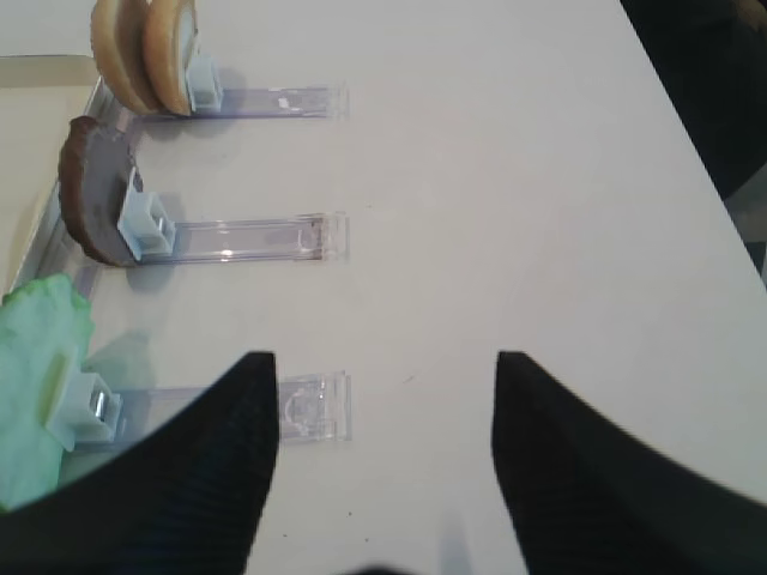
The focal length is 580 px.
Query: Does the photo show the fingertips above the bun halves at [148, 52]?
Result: No.
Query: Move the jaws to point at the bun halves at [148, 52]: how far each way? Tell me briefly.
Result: Slide 166 mm left and 57 mm up.
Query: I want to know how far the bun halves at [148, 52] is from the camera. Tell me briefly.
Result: Its depth is about 417 mm.
